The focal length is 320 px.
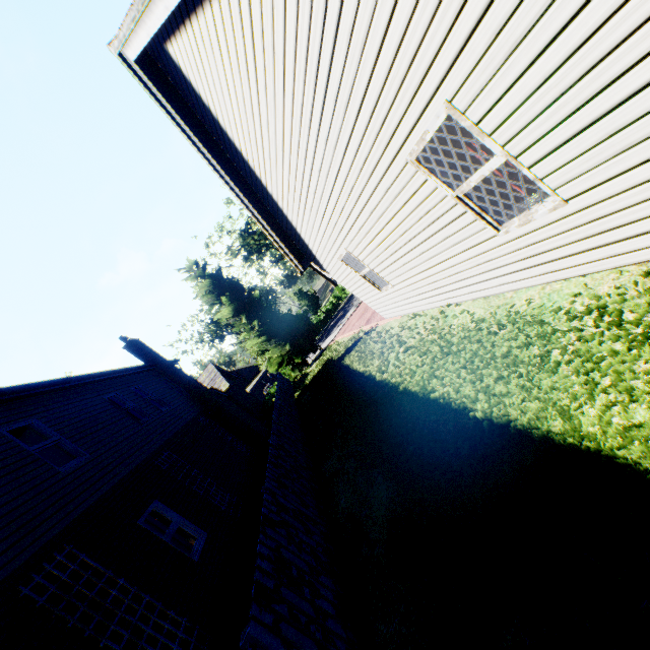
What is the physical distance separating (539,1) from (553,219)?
6.55 feet

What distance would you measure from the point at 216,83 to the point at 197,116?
6.06 ft

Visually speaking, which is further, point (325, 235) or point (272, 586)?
point (325, 235)

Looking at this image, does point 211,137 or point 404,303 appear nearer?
point 211,137

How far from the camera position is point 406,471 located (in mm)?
4094

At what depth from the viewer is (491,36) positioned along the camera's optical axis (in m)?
2.46

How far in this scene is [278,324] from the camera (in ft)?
96.1

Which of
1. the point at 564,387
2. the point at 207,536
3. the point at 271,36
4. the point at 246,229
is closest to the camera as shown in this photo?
the point at 564,387

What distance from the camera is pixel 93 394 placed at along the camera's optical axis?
35.1ft

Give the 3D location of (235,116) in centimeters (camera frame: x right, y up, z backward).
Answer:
(-164, 381, -593)

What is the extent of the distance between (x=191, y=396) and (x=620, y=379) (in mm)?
17317

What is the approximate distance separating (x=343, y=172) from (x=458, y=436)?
4223 millimetres

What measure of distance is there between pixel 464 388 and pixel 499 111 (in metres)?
3.17

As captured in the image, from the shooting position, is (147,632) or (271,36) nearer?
(271,36)

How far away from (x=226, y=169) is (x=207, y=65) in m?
2.82

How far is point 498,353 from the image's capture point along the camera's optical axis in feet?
13.9

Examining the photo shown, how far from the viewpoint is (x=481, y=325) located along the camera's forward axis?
517cm

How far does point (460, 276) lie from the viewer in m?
5.74

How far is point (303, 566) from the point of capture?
3.79 metres

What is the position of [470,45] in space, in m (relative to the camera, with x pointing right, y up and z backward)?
(1.16, 2.24, -2.60)

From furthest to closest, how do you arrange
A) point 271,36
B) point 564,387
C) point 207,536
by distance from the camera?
point 207,536
point 271,36
point 564,387

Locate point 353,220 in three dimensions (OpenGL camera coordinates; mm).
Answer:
(579, 2081, -6496)

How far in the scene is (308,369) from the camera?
2625cm
